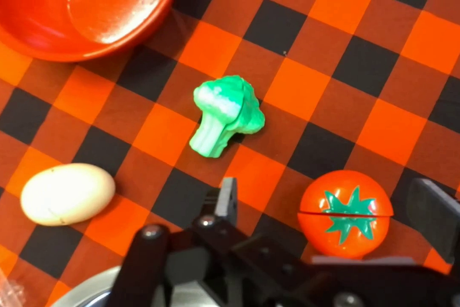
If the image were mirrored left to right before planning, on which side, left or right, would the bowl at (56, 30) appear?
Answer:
right
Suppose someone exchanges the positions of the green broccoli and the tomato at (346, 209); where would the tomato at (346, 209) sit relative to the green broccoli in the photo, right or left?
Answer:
left
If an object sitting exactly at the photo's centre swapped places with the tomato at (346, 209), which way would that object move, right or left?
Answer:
right
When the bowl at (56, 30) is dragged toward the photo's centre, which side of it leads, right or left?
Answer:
right
